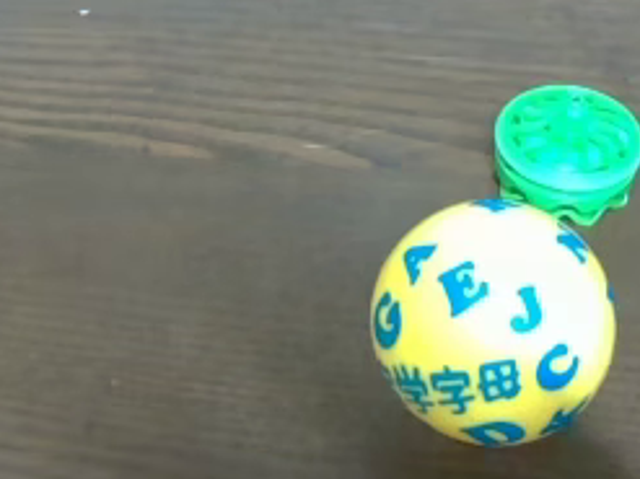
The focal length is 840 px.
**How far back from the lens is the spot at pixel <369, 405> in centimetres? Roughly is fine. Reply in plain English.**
The estimated depth of the spot at pixel <369, 405> from the camera is 25 centimeters.

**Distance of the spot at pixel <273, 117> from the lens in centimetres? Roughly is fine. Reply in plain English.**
The camera depth at the spot at pixel <273, 117> is 34 centimeters.

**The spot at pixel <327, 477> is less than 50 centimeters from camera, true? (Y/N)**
Y

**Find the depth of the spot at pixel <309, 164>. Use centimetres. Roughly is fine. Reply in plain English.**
The range from the camera to the spot at pixel <309, 164> is 32 centimeters.

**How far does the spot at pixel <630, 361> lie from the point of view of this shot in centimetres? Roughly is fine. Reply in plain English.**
The camera sees the spot at pixel <630, 361> at a depth of 25 centimeters.

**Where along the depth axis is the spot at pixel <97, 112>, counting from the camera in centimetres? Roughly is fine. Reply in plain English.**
In this image, the depth of the spot at pixel <97, 112> is roughly 35 centimeters.

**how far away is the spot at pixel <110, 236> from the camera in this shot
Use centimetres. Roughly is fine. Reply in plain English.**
From the lens, the spot at pixel <110, 236> is about 30 centimeters away.

